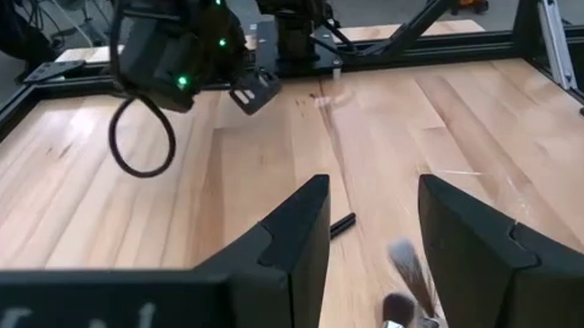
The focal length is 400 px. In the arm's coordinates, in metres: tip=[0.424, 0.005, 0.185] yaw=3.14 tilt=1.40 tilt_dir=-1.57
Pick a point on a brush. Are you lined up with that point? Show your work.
Brush: pixel (398, 304)
Going straight down, the gripper lands: below the picture
Offset right in the picture ≈ 0.025 m
Offset up in the picture ≈ 0.093 m
Picture right, in the arm's axes = (cos(yaw), sin(yaw)) = (cos(3.14), sin(3.14)) = (-1.000, 0.002)
Picture up, in the arm's axes = (-sin(yaw), cos(yaw)) = (-0.002, -1.000)
Move = offset right × picture right + offset up × picture up = 0.025 × (-1.000, 0.002) + 0.093 × (-0.002, -1.000) = (-0.025, -0.093) m
New position = tip + move = (0.424, 0.005) + (-0.025, -0.093) = (0.399, -0.088) m
Length of the move = √((-0.025)² + (-0.093)²) = 0.096 m
Lined up (within 0.02 m)? 0.096 ≥ 0.02, so no
